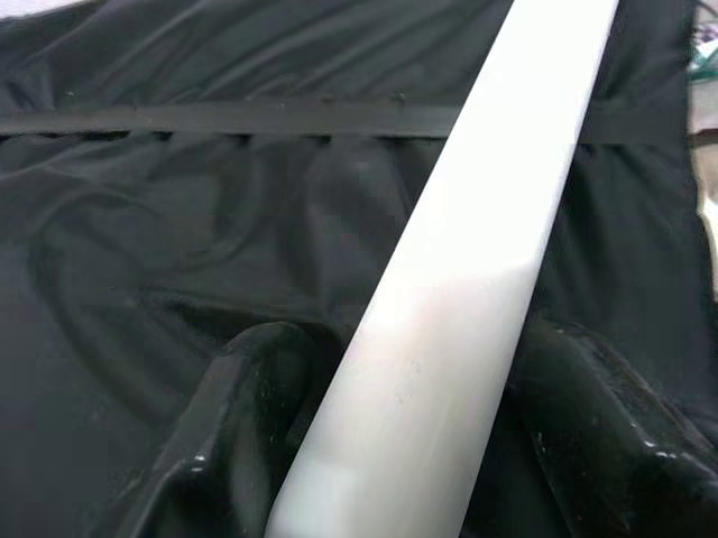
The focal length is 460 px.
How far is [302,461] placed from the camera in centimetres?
7.8

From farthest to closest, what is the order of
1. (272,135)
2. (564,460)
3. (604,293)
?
(272,135), (604,293), (564,460)

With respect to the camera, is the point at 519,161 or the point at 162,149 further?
the point at 162,149

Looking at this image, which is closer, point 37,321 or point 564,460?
point 564,460

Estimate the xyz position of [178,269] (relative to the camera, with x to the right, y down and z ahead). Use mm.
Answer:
(-50, -1, 120)

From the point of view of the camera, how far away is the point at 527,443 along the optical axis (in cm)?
8.7

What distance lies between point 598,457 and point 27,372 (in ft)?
0.407

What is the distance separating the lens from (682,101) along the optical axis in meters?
0.129

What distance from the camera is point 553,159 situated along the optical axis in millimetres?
104

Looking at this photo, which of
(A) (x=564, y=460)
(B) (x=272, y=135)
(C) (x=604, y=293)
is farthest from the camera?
(B) (x=272, y=135)

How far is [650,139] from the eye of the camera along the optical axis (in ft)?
0.406

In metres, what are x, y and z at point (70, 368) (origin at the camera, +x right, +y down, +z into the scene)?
(-0.072, 0.023, 0.108)

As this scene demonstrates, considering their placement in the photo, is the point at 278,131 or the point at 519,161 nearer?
the point at 519,161

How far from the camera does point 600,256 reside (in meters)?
0.107

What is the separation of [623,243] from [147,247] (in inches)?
4.85

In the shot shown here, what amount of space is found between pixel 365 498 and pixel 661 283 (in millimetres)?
78

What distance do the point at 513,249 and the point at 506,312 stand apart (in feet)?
0.046

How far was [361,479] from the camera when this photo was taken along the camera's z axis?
0.073 m

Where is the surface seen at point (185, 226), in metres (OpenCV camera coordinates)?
(-0.052, -0.013, 0.129)

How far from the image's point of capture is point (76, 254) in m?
0.131

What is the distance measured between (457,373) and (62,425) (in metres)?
0.088

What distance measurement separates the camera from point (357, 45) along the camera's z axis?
0.158 m

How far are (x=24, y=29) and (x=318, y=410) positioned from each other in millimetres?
271
